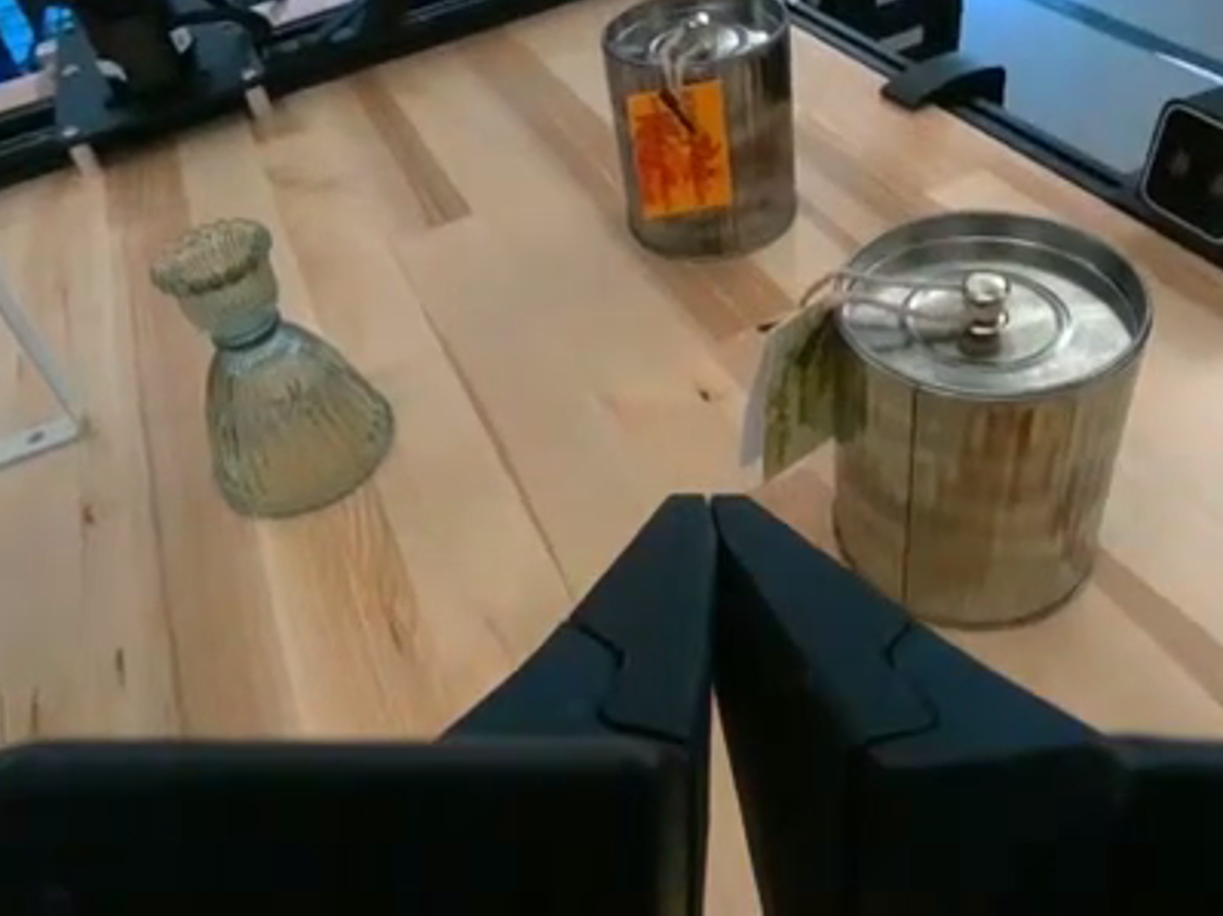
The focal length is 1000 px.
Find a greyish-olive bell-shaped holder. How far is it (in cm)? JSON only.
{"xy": [298, 415], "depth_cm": 36.3}
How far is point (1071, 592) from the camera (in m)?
0.296
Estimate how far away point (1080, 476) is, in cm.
25.5
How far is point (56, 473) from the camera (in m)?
0.410
